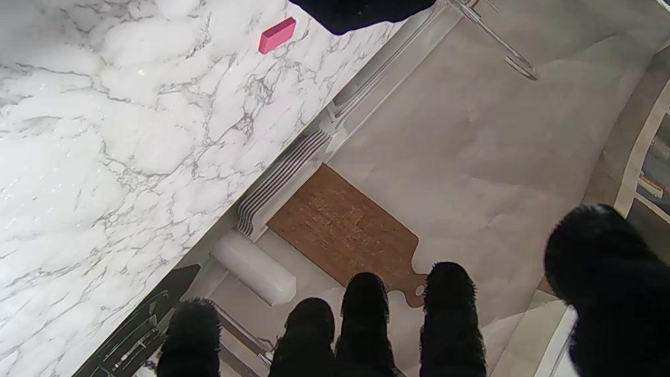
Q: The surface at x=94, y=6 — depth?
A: 181mm
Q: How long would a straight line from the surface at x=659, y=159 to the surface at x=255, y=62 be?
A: 964mm
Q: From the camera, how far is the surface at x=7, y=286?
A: 261mm
